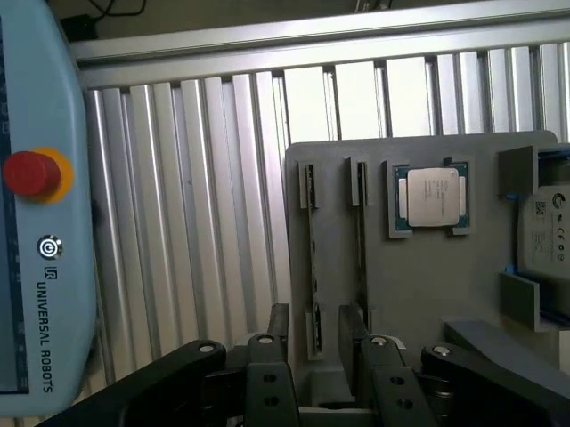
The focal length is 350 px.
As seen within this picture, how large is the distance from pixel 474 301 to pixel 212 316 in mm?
206

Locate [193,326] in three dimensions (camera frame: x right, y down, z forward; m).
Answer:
(-0.072, 0.087, 0.280)

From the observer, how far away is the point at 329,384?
25.9 centimetres

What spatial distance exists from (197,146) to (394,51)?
17.0 centimetres

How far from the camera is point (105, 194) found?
27.7cm

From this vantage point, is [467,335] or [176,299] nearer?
[467,335]

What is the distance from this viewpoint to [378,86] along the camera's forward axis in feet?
0.897

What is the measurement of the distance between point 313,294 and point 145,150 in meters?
0.172

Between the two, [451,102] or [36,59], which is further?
[451,102]

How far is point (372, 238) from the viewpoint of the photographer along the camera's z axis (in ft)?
0.882

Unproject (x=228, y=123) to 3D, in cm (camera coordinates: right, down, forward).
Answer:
(-4.4, -7.5, 27.6)

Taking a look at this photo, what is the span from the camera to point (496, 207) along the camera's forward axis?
0.266 m

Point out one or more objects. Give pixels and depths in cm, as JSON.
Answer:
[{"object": "red button", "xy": [31, 173], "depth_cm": 21.6}, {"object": "slatted table", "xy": [204, 221], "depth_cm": 27.8}, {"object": "processor chip", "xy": [432, 197], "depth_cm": 25.3}, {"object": "grey holder", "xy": [428, 294], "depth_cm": 27.1}, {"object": "ram", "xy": [311, 258], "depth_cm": 25.5}]

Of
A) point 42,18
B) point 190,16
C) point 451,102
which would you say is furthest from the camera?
point 190,16

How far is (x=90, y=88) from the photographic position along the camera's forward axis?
27.4 centimetres

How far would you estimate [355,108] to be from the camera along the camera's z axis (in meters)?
0.272

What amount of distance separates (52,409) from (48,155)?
0.179 meters

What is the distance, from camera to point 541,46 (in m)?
0.270
